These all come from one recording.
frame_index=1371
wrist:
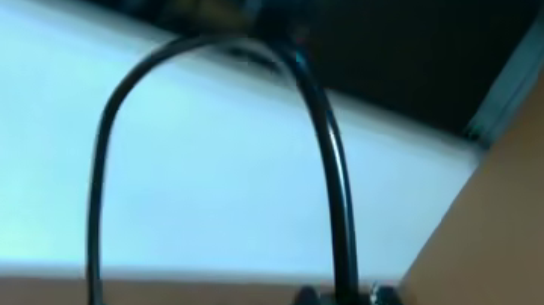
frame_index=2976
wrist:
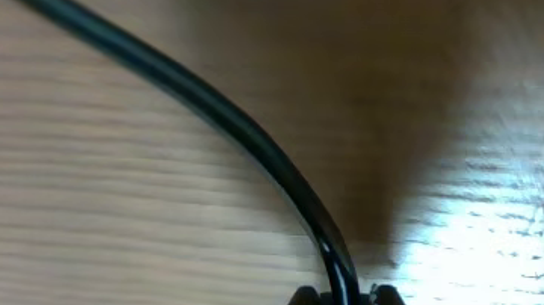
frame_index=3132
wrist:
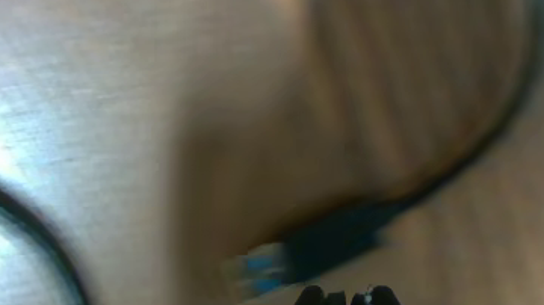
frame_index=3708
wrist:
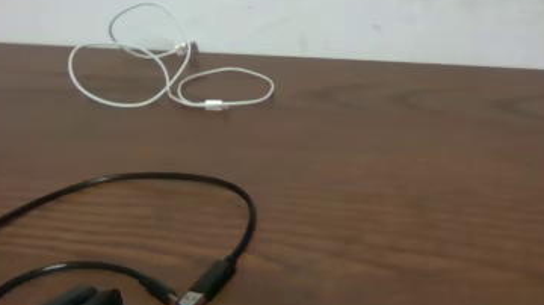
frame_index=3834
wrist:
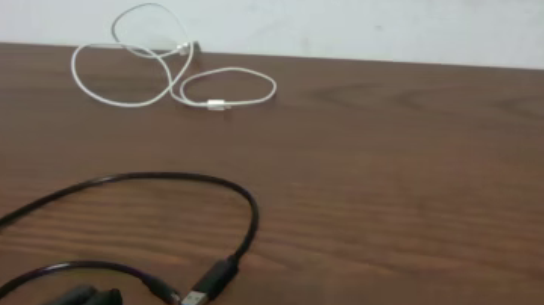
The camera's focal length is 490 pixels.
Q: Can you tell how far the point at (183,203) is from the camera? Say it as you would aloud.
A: thirty-nine centimetres
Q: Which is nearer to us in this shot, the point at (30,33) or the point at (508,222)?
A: the point at (508,222)
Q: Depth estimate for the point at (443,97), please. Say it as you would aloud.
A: fifty-two centimetres
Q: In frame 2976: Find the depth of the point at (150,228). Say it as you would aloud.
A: eleven centimetres
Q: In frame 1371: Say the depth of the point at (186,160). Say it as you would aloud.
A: seventy-six centimetres
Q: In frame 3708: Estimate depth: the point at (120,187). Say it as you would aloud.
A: forty-one centimetres
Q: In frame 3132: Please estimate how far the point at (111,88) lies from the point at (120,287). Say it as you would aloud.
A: five centimetres
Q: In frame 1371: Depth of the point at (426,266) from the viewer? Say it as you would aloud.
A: one hundred fifteen centimetres
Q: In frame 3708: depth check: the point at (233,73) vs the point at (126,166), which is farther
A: the point at (233,73)
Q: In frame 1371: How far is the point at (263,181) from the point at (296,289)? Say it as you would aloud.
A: twenty-nine centimetres
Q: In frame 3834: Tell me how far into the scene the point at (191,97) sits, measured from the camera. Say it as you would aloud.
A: fifty-four centimetres
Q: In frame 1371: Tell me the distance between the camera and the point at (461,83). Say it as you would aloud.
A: one hundred seven centimetres
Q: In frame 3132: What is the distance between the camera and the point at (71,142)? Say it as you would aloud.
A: twelve centimetres
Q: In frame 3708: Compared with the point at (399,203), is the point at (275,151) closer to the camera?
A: no
